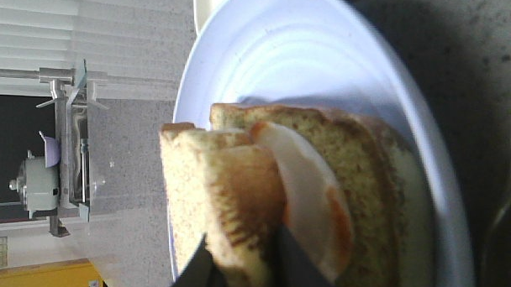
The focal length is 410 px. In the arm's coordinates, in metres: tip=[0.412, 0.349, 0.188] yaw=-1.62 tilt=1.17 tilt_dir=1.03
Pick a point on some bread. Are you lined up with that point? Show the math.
Bread: at (387, 279)
Spot straight below the gripper: (334, 251)
Offset right in the picture ≈ 0.012 m
Offset up in the picture ≈ -0.007 m
Picture right, in the arm's axes = (cos(yaw), sin(yaw)) = (cos(-1.62), sin(-1.62)) = (-0.049, -0.999)
Picture up, in the arm's axes = (-sin(yaw), cos(yaw)) = (0.999, -0.049)
Move = offset right × picture right + offset up × picture up = 0.012 × (-0.049, -0.999) + (-0.007) × (0.999, -0.049) = (-0.008, -0.012) m
Goal = tip + move = (0.412, 0.349) + (-0.008, -0.012) = (0.404, 0.337) m
Length of the move = √((-0.008)² + (-0.012)²) = 0.014 m
Lined up (within 0.02 m)? 0.014 < 0.02, so yes
